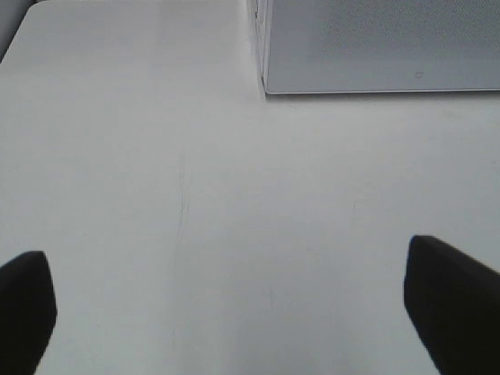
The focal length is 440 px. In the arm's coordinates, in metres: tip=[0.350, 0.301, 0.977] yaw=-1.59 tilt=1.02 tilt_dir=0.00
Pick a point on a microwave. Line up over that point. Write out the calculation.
Microwave: pixel (340, 31)
Going straight down, the gripper lands: below the image
Gap right in the image ≈ 0.111 m
Gap up in the image ≈ 0.349 m
Image right, in the arm's axes = (cos(yaw), sin(yaw)) = (cos(-1.59), sin(-1.59)) = (-0.019, -1.000)
Image up, in the arm's axes = (-sin(yaw), cos(yaw)) = (1.000, -0.019)
Move = gap right * image right + gap up * image up = 0.111 * (-0.019, -1.000) + 0.349 * (1.000, -0.019) = (0.347, -0.118) m
Goal = tip + move = (0.350, 0.301) + (0.347, -0.118) = (0.697, 0.183) m
Length of the move = sqrt(0.347^2 + (-0.118)^2) = 0.367 m
Lined up before moving (within 0.02 m)? 0.367 >= 0.02, so no
